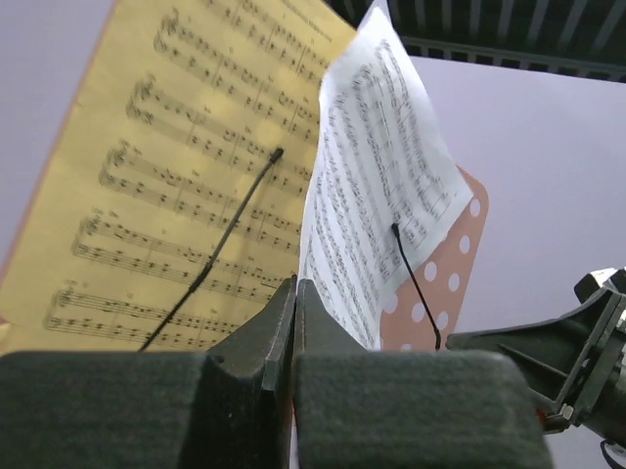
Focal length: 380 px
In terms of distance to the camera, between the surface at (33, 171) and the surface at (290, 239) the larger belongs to the surface at (33, 171).
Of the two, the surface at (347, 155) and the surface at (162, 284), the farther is the surface at (347, 155).
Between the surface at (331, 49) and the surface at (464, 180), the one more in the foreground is the surface at (331, 49).
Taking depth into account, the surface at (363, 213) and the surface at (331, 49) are 0.125m apart.
